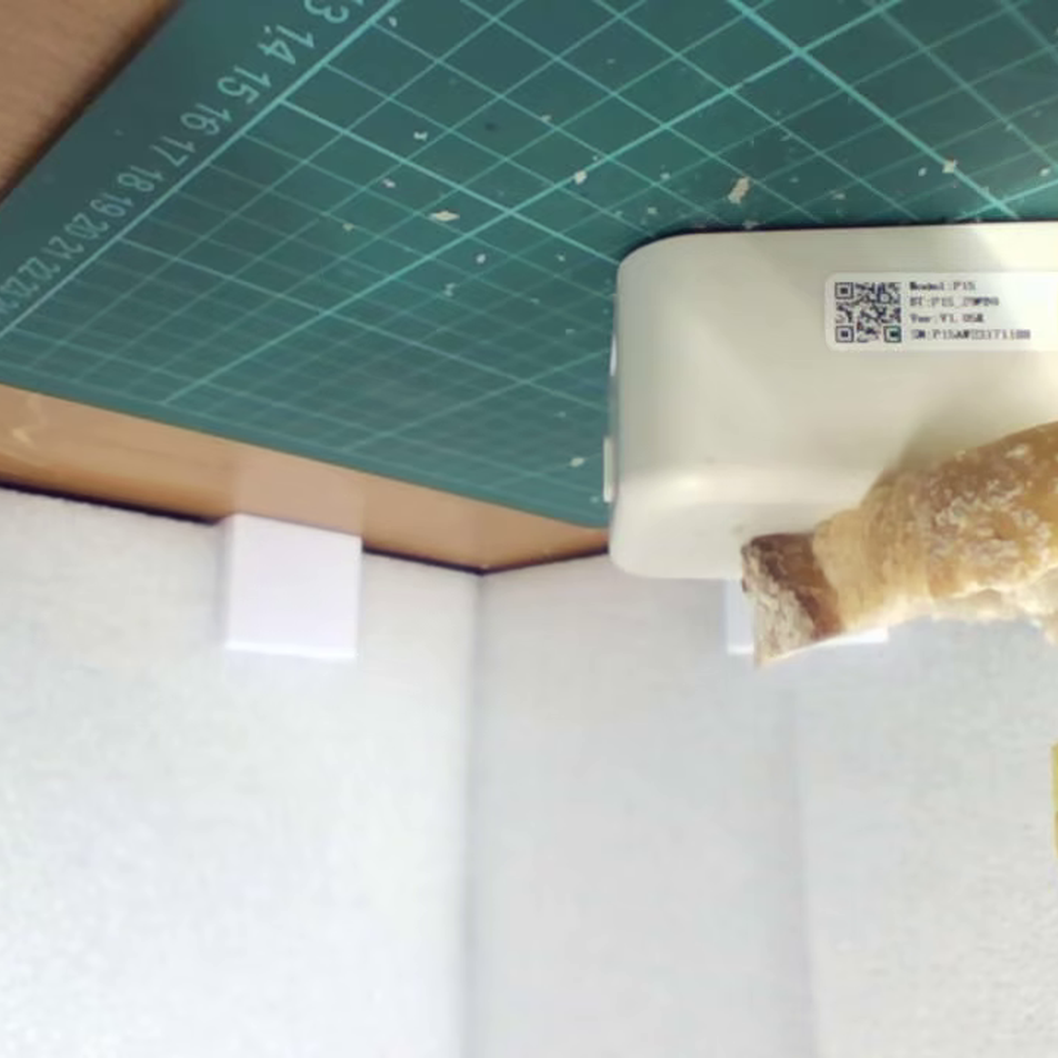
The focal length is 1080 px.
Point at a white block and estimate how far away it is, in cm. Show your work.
Position in the image: (288, 563)
Edges: (220, 583), (359, 591)
Size in the image = √((359 − 220)² + (591 − 583)²) = 139 px
Actual size ≈ 7.4 cm
Depth = focal length × actual size / size in the image = 1080 × 7.4 / 139 = 57.5 cm
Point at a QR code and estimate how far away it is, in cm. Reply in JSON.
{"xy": [869, 321], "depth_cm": 23.6}
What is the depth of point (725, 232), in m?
0.25
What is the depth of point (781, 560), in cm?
26.0
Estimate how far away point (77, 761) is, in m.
0.48
